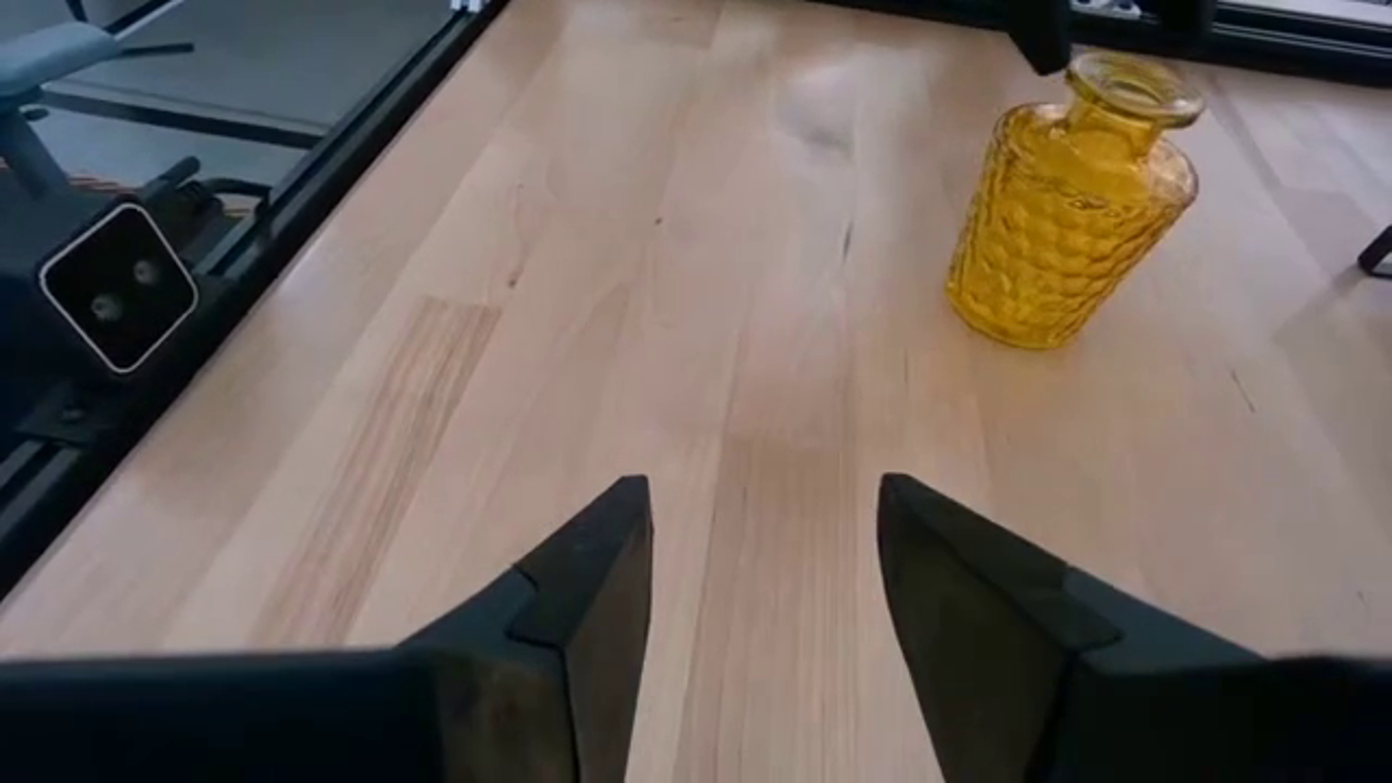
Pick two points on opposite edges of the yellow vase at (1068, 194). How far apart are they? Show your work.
Real span ≈ 7.0 cm
Edges: (994, 129), (1139, 258)
Span in the image = sqrt((1139 - 994)^2 + (258 - 129)^2) = 194 px
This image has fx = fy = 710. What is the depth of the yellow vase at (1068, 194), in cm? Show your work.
Depth = focal length * real span / span in the image = 710 * 7.0 / 194 = 25.6 cm
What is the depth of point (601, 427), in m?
0.248
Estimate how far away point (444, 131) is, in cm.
36.6
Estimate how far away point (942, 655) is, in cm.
8.5
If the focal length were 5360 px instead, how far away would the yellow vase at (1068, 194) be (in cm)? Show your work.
Depth = focal length * real span / span in the image = 5360 * 7.0 / 194 = 193.4 cm
